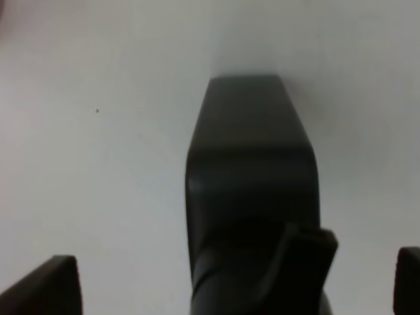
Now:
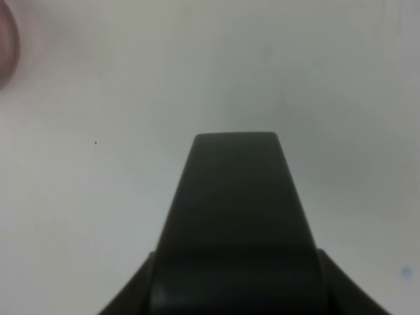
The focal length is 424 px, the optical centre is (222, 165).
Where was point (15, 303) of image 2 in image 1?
[11, 279]
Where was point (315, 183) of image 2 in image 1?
[351, 159]
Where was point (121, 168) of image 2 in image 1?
[126, 137]
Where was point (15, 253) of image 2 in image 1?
[8, 228]
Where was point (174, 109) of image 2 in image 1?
[188, 70]
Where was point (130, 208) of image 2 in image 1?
[136, 182]
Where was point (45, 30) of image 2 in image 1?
out of view
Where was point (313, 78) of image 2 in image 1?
[359, 34]
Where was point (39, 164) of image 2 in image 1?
[30, 130]
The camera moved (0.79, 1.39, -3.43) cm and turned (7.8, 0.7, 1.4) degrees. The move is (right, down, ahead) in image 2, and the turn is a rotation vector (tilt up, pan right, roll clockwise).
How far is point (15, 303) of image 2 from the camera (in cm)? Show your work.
Match in image 1: (11, 279)
Lens distortion: small
Corrected for the turn = (11, 279) rotated by (-7.8, -0.7, -1.4) degrees = (-2, 350)
Parallax in y = 350 - 303 = 47 px
Pixels from centre = 350 - 165 = 185 px
Depth = (focal length · move down - pixels from centre · move ahead) / parallax = (424 · 1.39 - 185 · (-3.43)) / 47 = (589.36 - (-634.55)) / 47 = 1223.91 / 47 = 26.0 cm
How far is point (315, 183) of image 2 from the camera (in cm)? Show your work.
Match in image 1: (351, 159)
Lens distortion: small
Corrected for the turn = (351, 159) rotated by (-7.8, -0.7, -1.4) degrees = (347, 214)
Parallax in x = 347 - 315 = 32 px
Pixels from centre = 347 - 222 = 125 px
Depth = (focal length · move right - pixels from centre · move ahead) / parallax = (424 · 0.79 - 125 · (-3.43)) / 32 = (334.96 - (-428.75)) / 32 = 763.71 / 32 = 23.9 cm
